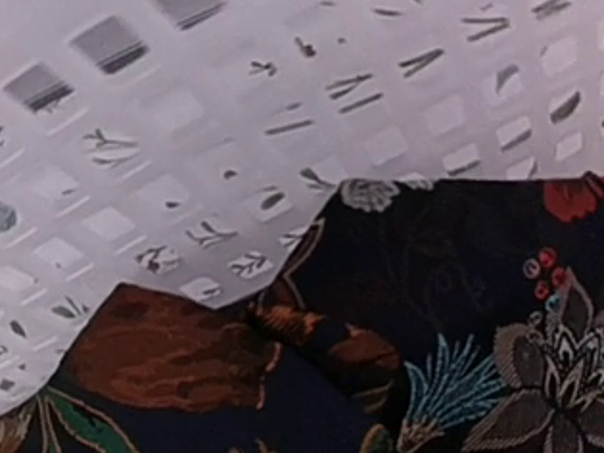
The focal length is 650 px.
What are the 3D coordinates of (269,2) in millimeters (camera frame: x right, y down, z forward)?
(-4, -25, 72)

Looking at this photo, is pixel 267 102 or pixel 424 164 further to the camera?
pixel 424 164

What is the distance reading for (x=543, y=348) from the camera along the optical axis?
101mm

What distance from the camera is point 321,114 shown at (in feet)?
0.297

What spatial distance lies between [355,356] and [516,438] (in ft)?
0.098

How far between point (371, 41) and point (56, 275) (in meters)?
0.063

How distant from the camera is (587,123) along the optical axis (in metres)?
0.111

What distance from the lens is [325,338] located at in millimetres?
108

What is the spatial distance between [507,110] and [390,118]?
2.1 centimetres

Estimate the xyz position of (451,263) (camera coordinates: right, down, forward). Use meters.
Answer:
(0.025, 0.006, 0.106)

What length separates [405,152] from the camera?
103mm

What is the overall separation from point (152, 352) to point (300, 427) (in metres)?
0.029

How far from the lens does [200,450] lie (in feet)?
0.353

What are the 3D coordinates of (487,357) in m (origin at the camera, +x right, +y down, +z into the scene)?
(0.030, 0.022, 0.102)

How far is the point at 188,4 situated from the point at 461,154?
57 mm

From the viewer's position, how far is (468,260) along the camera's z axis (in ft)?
0.347

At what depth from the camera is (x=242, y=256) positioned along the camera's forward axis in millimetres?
113

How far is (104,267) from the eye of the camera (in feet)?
0.347

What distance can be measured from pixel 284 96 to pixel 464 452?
0.062m

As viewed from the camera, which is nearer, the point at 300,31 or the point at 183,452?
the point at 300,31
